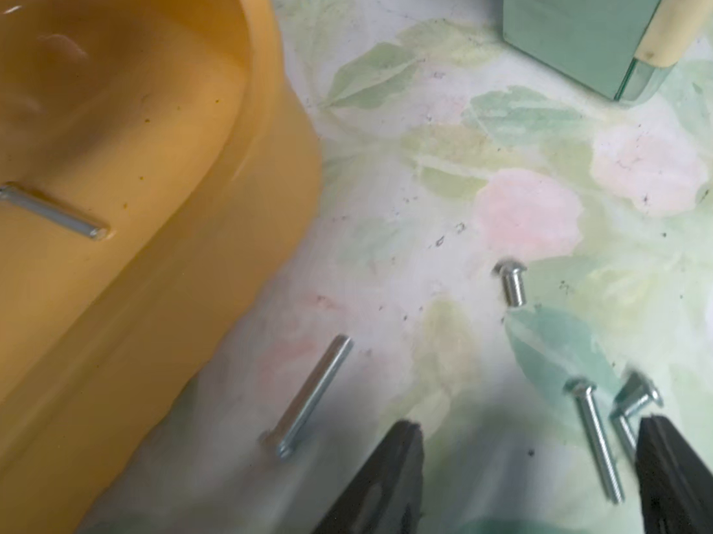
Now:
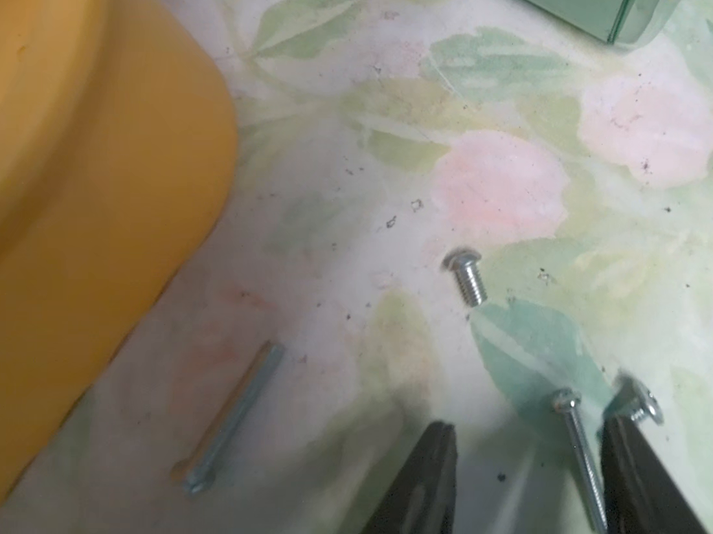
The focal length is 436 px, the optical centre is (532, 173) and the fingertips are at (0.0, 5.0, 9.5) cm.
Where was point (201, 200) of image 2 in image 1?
[297, 225]
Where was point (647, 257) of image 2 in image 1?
[648, 273]
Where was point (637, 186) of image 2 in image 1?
[639, 215]
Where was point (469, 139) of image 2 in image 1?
[503, 175]
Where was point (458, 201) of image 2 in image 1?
[494, 225]
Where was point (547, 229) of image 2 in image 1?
[566, 249]
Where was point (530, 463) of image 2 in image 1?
[554, 441]
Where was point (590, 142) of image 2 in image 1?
[600, 179]
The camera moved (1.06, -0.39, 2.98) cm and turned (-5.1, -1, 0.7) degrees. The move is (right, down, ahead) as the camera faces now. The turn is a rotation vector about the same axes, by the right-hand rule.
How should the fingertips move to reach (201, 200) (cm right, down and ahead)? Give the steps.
Match in image 1: (297, 225)
Lens distortion: small
With the camera's turn undone = (297, 225) rotated by (5.1, 1, -0.7) degrees = (309, 188)
Shift in x = 309 − 201 = 108 px
Pixels from centre = 309 − 532 = -223 px
Depth = (focal length × move right − pixels from centre × move ahead) ÷ shift = (436 × 1.06 − (-223) × 2.98) ÷ 108 = (462.16 − (-664.54)) ÷ 108 = 1126.7 ÷ 108 = 10.4 cm
Right of the camera = (x − centre x) × depth ÷ focal length = (201 − 532) × 10.4 ÷ 436 = -7.9 cm
Down from the camera = (y − centre y) × depth ÷ focal length = (200 − 173) × 10.4 ÷ 436 = 0.6 cm
From the fingertips = (right, down, depth) − fingertips = (-7.9, 0.6, 10.4) − (0.0, 5.0, 9.5) = (-7.9, -4.4, 0.9) cm
Between the fingers? no
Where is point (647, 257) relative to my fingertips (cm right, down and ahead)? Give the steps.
Match in image 1: (648, 273)
Lens distortion: small, but non-square pixels can throw off triangulation
Depth ≈ 12.6 cm
Right of the camera = (x − centre x) × depth ÷ focal length = (647 − 532) × 12.6 ÷ 436 = 3.3 cm
Down from the camera = (y − centre y) × depth ÷ focal length = (257 − 173) × 12.6 ÷ 436 = 2.4 cm
From the fingertips = (right, down, depth) − fingertips = (3.3, 2.4, 12.6) − (0.0, 5.0, 9.5) = (3.3, -2.6, 3.1) cm
Between the fingers? no
